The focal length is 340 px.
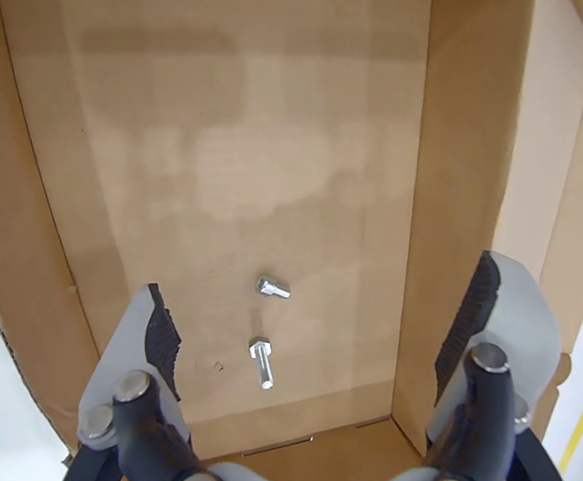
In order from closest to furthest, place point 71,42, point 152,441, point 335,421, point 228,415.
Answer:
point 152,441, point 71,42, point 228,415, point 335,421

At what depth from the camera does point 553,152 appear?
23.3cm

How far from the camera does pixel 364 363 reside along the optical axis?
253mm

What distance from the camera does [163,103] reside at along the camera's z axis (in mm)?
176

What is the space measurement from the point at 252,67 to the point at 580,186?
31.3cm

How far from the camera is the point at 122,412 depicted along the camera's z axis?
7.8cm

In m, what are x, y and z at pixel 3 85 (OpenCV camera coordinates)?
(-0.119, -0.064, 0.153)

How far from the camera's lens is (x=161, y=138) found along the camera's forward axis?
0.591ft

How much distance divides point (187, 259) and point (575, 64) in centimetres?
27.4

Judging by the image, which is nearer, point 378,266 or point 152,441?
point 152,441

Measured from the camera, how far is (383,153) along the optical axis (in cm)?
20.3

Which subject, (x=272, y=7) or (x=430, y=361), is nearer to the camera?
(x=272, y=7)

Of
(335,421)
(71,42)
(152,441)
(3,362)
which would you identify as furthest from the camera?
(335,421)

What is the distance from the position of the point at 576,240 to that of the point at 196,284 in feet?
1.160

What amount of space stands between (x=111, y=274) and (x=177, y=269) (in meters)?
0.033

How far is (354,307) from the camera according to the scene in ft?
0.769

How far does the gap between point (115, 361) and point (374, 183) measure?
0.163 metres

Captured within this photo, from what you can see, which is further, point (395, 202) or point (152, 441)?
point (395, 202)

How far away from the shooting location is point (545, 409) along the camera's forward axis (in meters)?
0.283

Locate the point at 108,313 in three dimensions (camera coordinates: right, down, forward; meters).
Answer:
(-0.104, 0.042, 0.201)

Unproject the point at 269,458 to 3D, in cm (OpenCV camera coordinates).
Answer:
(-2.0, 16.8, 25.2)

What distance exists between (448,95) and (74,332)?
0.232m

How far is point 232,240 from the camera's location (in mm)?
203
